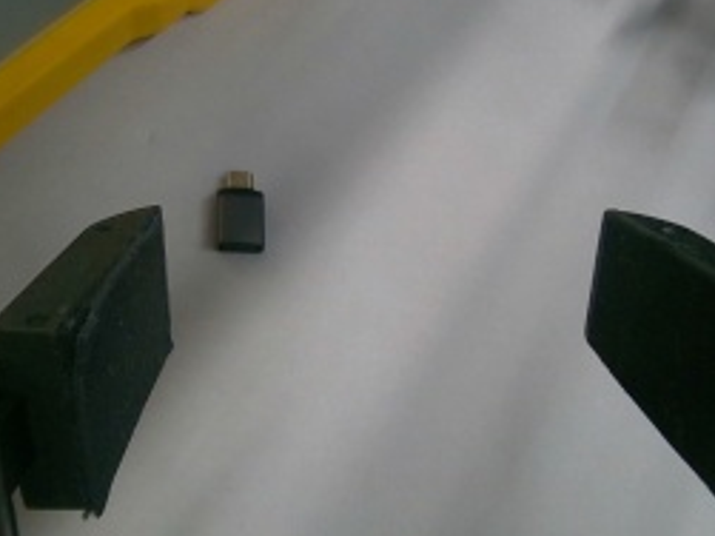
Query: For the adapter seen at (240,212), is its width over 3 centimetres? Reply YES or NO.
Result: NO
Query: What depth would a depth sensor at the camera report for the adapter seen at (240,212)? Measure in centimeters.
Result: about 19 centimetres
